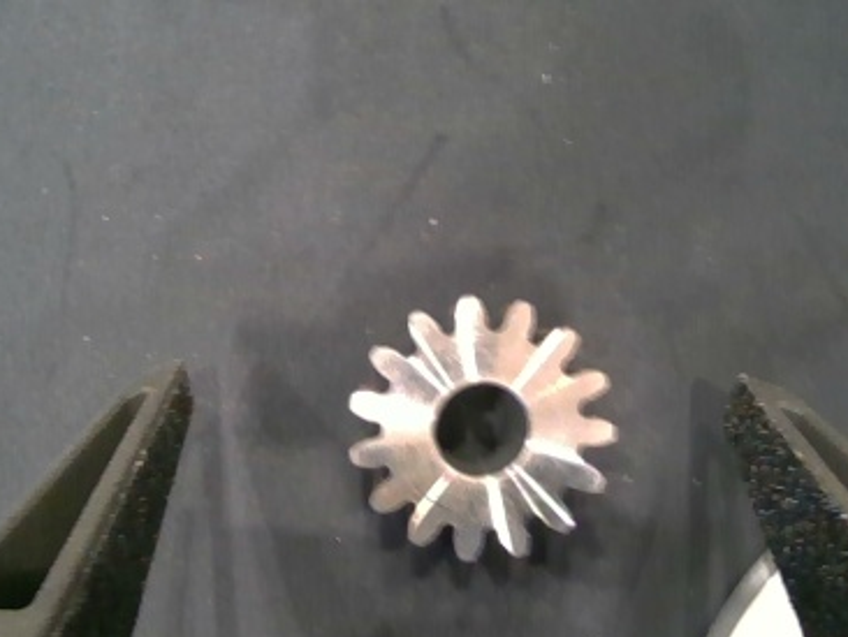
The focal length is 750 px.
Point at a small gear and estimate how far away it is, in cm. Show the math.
Location: (480, 441)
Edges: (483, 306), (483, 545)
Apparent span = 545 - 306 = 239 px
Real span ~ 4.5 cm
Depth = focal length * real span / apparent span = 750 * 4.5 / 239 = 14.1 cm
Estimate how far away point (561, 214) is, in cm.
14.1
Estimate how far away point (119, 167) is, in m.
0.141
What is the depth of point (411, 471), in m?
0.137
